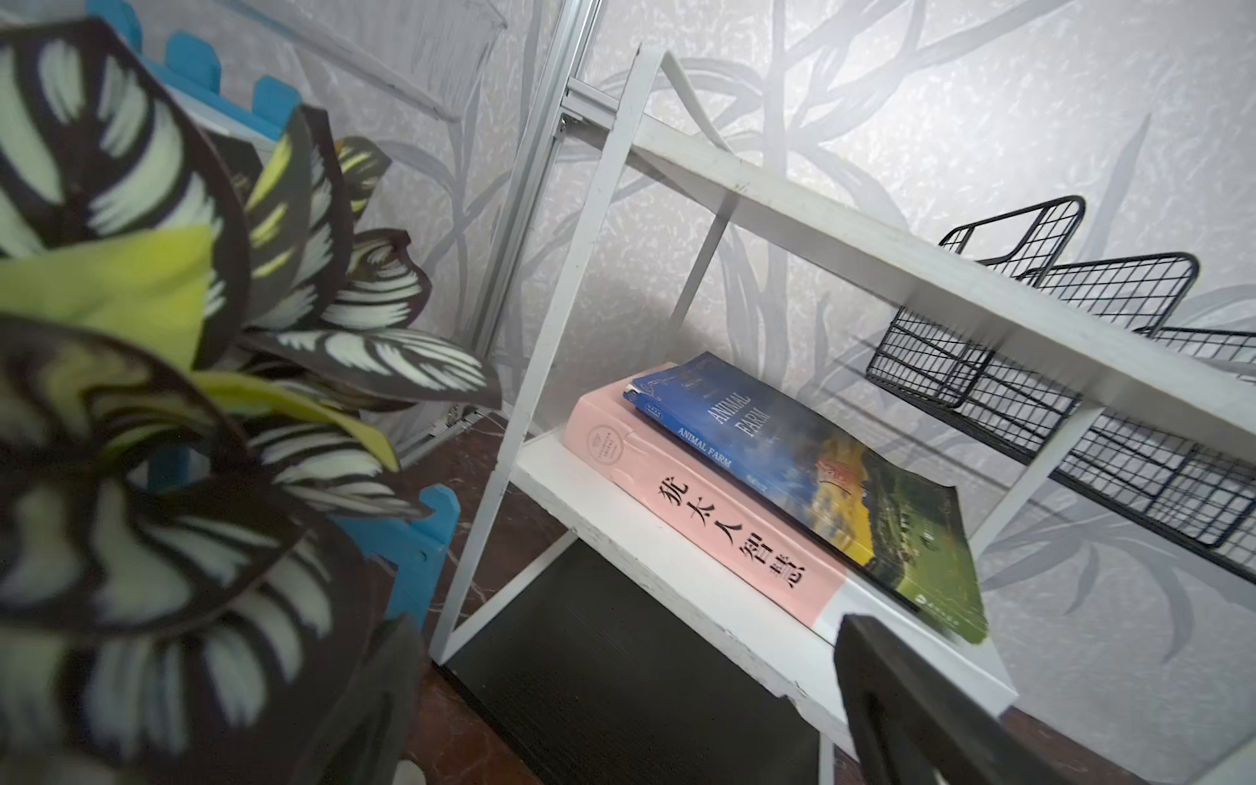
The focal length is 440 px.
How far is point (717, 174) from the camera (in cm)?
18.1
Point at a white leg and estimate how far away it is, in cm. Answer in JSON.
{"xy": [643, 72], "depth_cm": 18.4}
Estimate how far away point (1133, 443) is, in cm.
50.2
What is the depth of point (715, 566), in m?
0.244
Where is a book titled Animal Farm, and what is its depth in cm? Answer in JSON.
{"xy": [874, 511], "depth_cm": 26.1}
